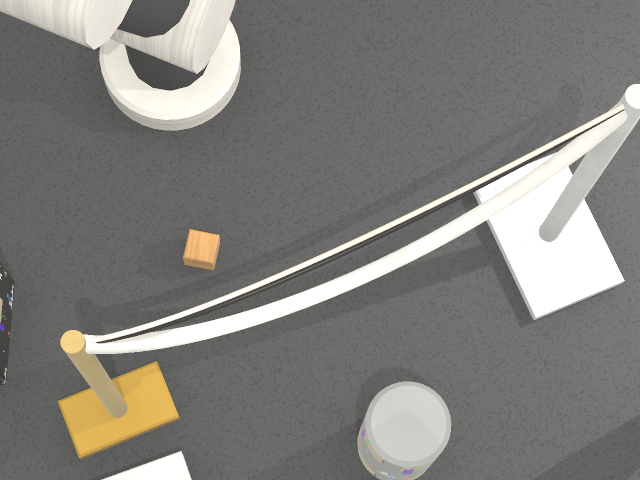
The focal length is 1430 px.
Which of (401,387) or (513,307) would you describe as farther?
(513,307)

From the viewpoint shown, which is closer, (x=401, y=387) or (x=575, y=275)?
(x=401, y=387)

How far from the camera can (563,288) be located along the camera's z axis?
1232mm

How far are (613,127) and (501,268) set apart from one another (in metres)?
0.307

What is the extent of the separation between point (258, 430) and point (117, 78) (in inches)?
13.03

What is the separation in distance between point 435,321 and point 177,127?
0.935 feet

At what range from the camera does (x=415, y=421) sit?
42.87 inches

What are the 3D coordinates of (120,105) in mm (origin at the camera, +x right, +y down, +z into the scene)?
(-176, -119, 1261)

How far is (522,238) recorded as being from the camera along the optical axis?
1243mm

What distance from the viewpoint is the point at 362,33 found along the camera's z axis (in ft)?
4.290

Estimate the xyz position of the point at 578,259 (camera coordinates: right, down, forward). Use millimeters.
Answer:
(225, 17, 1239)

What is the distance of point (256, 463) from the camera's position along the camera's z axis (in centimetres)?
119.8

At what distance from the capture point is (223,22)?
1.173 m

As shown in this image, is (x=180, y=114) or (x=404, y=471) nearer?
(x=404, y=471)

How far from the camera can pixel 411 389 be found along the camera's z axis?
1.096 m

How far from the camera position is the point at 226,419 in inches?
47.54

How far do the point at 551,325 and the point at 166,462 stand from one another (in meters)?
0.351
